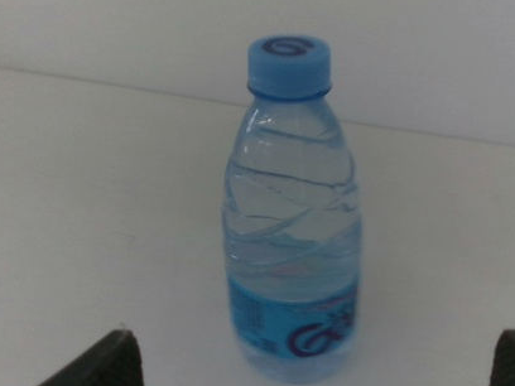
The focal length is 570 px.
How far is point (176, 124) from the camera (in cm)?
53.1
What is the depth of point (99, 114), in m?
0.55
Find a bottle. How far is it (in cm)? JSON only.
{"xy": [307, 188], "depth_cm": 22.8}
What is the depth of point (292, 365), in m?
0.28
